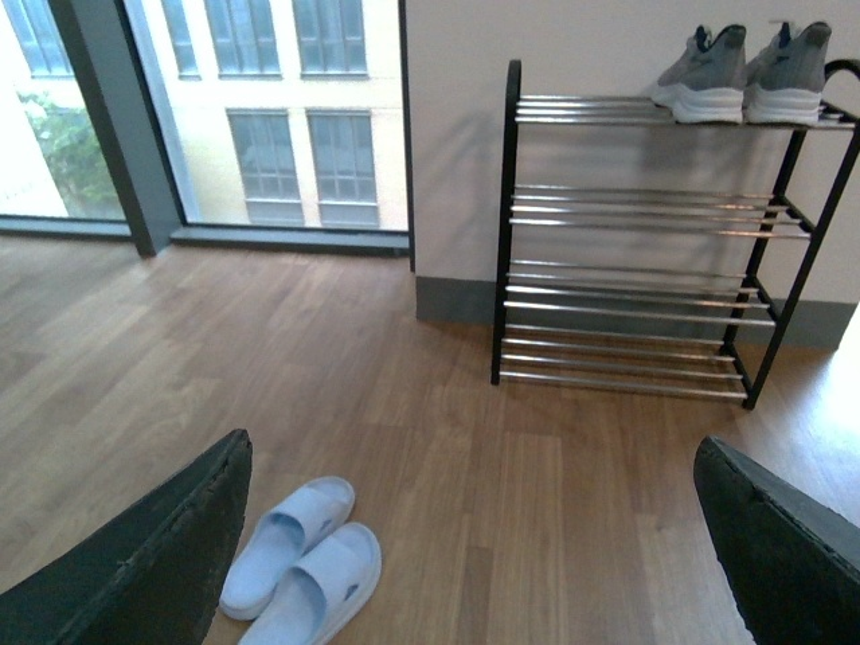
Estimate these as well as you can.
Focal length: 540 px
Question: Tell me if the white sole near [781, 106] would slide into a 0.05 metres opening without touching the sides.
1. Yes
2. No
Answer: 1.

Question: How far is the white sole near [781, 106] from me, looking through this camera?
1. 0.666 metres
2. 0.345 metres
Answer: 1.

Question: If you stretched a string from the rack near [562, 352] straight to the white sole near [781, 106], how long would it be?
1. 0.405 metres
2. 0.598 metres
3. 0.274 metres
Answer: 2.

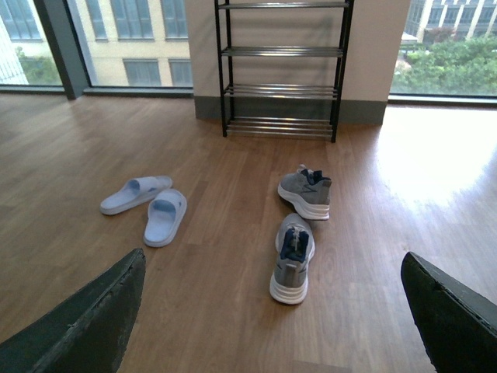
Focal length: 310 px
Question: How far is the grey sneaker near [304, 188] from me, looking through this camera?
1. 0.461 metres
2. 1.790 metres
3. 0.908 metres
4. 0.234 metres
Answer: 3.

Question: If you stretched a string from the white sole near [309, 211] straight to the grey sneaker near [304, 188], how long would it be?
1. 0.076 metres
2. 0.037 metres
Answer: 1.

